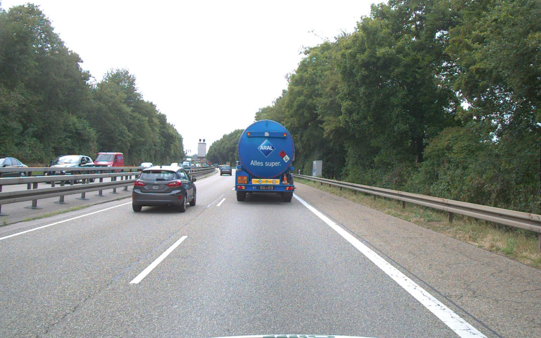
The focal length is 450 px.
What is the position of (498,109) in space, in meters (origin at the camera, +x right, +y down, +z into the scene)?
(8.60, -2.08, 17.53)

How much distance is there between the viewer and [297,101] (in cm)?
4681

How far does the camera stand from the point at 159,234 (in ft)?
32.8

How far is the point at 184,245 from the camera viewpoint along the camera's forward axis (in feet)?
29.3

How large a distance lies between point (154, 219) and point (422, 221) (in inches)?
302

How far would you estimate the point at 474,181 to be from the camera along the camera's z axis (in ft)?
56.5

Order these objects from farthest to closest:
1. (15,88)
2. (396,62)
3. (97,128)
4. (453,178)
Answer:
1. (97,128)
2. (15,88)
3. (396,62)
4. (453,178)

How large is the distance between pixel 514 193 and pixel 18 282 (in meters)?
14.7

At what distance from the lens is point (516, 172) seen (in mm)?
14617

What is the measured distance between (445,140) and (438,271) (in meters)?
14.8

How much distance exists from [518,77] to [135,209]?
11391 millimetres

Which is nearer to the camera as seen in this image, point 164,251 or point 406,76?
point 164,251

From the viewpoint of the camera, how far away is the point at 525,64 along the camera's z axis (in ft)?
39.8

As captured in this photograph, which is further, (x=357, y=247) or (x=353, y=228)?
(x=353, y=228)

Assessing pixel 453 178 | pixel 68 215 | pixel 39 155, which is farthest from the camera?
pixel 39 155

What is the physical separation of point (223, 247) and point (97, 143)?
236 feet

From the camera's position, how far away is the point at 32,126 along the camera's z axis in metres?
50.4

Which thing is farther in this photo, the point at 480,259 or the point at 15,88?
the point at 15,88

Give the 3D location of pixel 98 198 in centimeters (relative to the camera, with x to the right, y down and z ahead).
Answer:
(-745, 130, 1919)

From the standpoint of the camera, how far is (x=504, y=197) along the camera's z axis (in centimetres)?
1614

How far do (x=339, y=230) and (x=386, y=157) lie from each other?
1872cm

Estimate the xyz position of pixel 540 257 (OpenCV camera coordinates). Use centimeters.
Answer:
(445, 145, 762)

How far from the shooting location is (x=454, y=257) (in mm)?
7942
